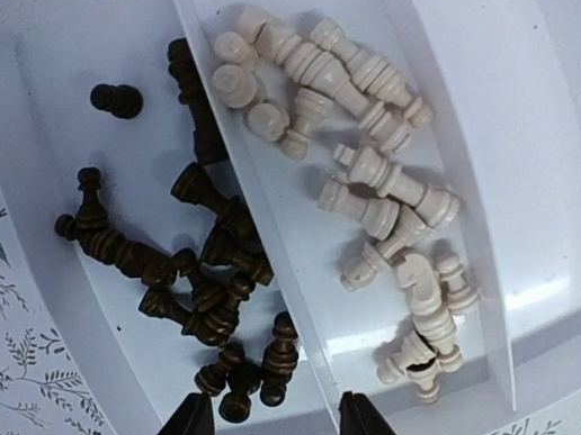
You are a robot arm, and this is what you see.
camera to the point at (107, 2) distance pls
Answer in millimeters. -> about 150 mm
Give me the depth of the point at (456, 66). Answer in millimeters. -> about 148 mm
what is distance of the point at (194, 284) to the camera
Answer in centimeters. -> about 16.1 cm
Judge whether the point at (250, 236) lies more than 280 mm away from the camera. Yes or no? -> no
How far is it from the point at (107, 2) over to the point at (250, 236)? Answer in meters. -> about 0.132 m
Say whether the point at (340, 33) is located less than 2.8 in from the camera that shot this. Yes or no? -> no
